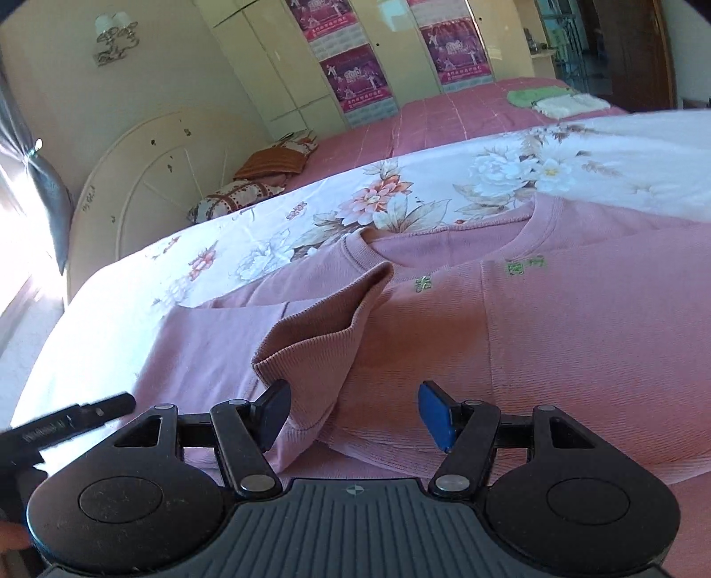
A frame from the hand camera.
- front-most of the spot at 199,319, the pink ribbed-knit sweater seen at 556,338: pink ribbed-knit sweater seen at 556,338
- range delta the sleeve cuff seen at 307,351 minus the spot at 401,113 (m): -1.405
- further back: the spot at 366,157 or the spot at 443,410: spot at 366,157
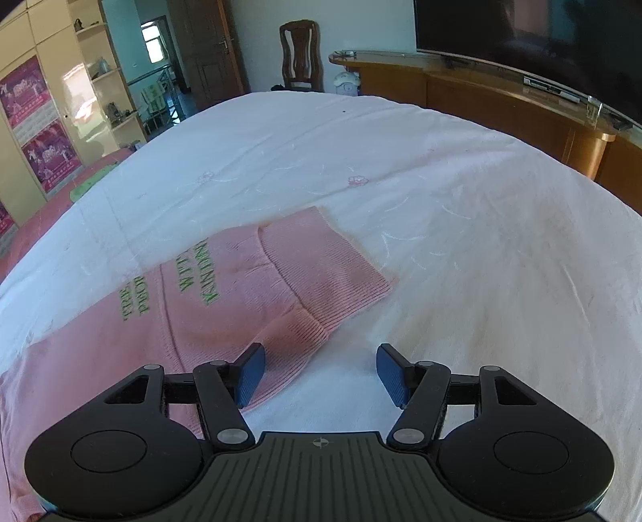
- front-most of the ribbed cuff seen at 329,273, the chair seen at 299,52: ribbed cuff
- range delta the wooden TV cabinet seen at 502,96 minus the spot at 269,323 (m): 0.648
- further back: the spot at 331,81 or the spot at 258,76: spot at 258,76
